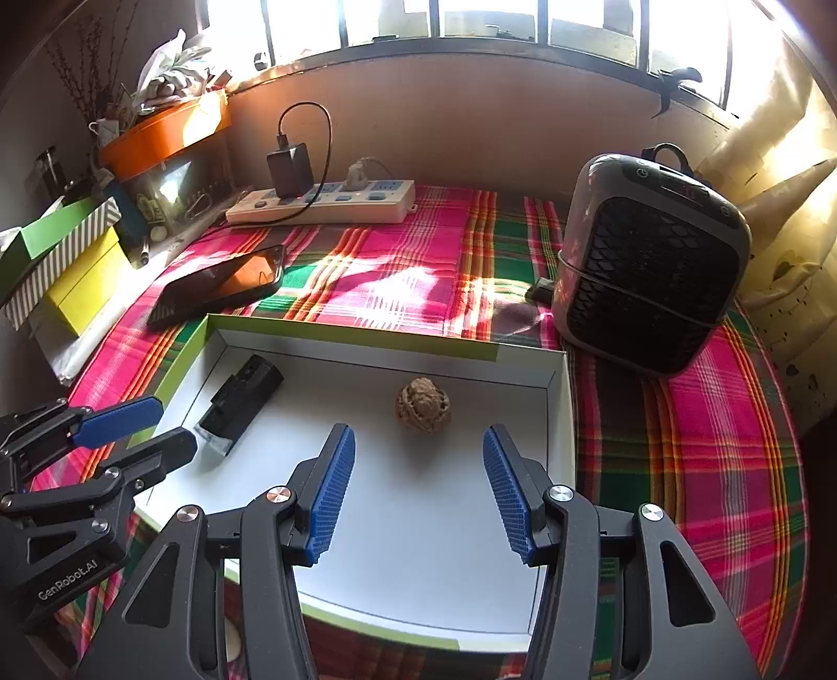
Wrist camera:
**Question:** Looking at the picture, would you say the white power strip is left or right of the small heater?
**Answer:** left

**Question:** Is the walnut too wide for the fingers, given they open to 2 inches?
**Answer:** no

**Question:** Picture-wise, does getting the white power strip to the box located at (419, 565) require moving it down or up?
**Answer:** down

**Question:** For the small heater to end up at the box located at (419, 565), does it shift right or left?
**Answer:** left

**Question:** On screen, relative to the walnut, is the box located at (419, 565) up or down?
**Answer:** down

